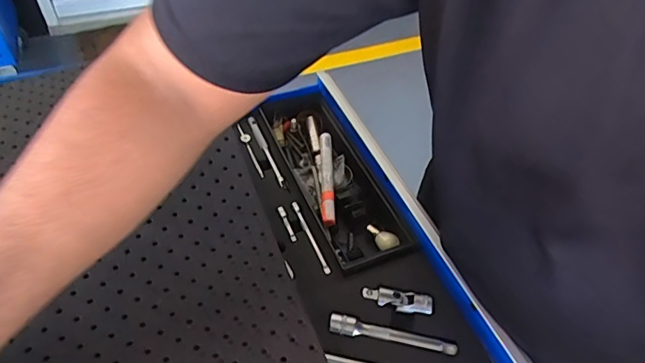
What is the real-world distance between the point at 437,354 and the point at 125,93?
351 millimetres

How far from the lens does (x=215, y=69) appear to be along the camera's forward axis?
0.283m

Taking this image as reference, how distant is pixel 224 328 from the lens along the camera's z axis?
1.203 feet

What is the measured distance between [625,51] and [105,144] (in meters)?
0.280

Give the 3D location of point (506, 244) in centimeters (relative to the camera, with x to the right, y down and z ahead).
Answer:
(13.8, 4.8, 35.4)

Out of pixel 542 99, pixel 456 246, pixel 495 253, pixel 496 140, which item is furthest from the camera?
pixel 456 246

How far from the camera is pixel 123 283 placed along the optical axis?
383 mm

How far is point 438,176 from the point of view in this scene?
0.369 metres

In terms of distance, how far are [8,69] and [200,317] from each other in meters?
2.004

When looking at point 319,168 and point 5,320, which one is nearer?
point 5,320

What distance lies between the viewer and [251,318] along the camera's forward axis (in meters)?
0.372

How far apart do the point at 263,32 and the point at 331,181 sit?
0.335m

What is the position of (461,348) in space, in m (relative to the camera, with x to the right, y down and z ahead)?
(0.132, 0.158, 0.448)

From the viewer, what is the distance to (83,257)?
1.027ft

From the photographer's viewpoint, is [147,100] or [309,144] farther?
[309,144]

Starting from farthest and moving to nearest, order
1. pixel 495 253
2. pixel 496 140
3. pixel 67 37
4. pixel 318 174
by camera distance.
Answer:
pixel 67 37 → pixel 318 174 → pixel 495 253 → pixel 496 140

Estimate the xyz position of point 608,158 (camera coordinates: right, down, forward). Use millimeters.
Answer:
(144, -12, 237)

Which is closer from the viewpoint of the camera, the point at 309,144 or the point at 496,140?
the point at 496,140

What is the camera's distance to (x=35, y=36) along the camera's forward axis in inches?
83.85

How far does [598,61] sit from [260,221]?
0.299 meters

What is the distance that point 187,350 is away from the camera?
0.353 metres

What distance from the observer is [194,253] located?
40.5 cm

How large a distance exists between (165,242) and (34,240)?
12.8 centimetres
